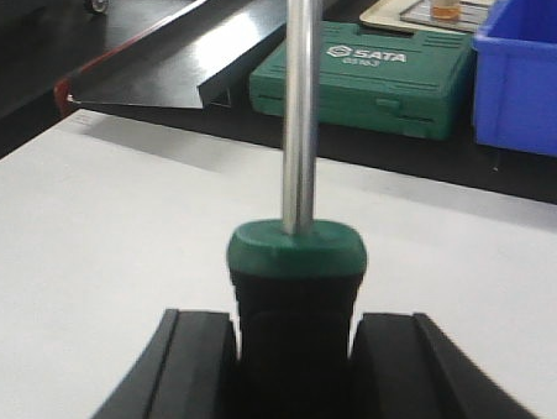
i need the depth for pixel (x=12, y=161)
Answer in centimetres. Approx. 106.0 centimetres.
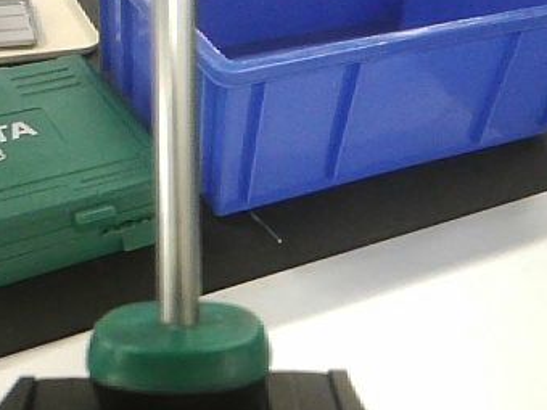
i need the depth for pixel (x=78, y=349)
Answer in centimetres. Approx. 66.3 centimetres.
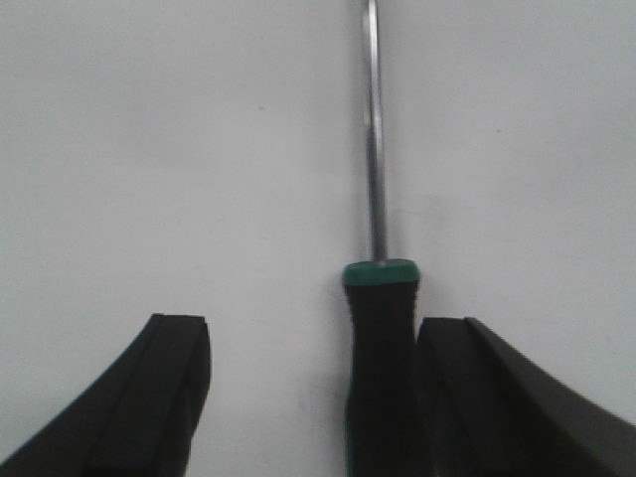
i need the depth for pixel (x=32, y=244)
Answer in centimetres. Approx. 18.7 centimetres.
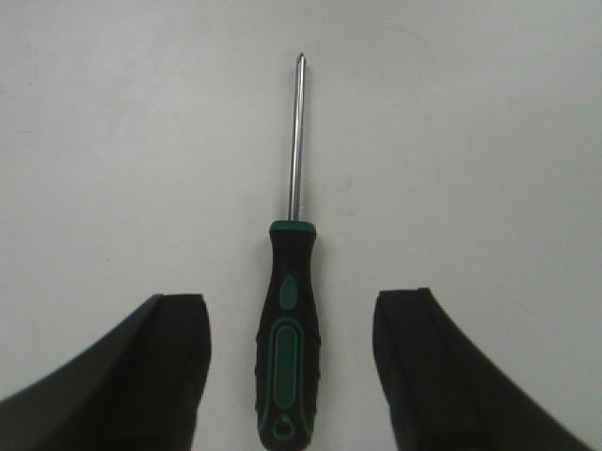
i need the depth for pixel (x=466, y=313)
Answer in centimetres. Approx. 24.7 centimetres.
